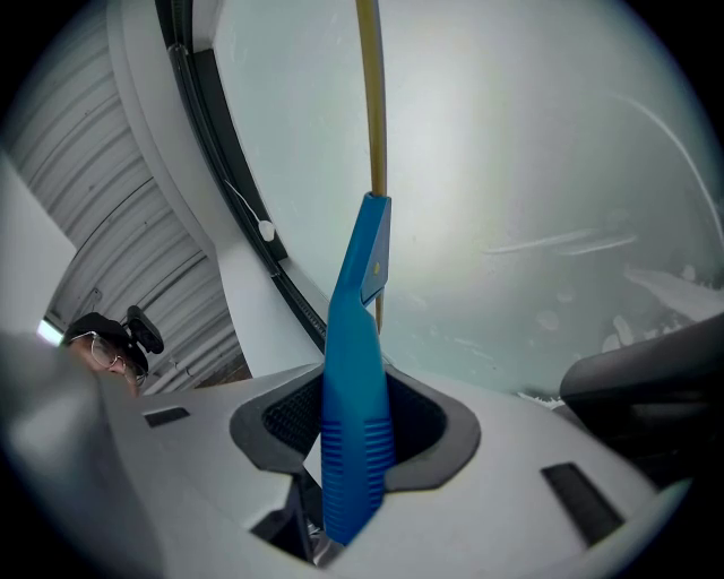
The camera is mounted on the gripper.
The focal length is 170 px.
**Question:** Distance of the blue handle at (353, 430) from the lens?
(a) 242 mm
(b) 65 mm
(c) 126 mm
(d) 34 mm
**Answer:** b

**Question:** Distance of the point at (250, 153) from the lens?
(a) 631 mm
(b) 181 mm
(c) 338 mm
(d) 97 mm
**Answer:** c

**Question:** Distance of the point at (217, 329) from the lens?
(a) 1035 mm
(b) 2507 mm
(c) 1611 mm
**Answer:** c

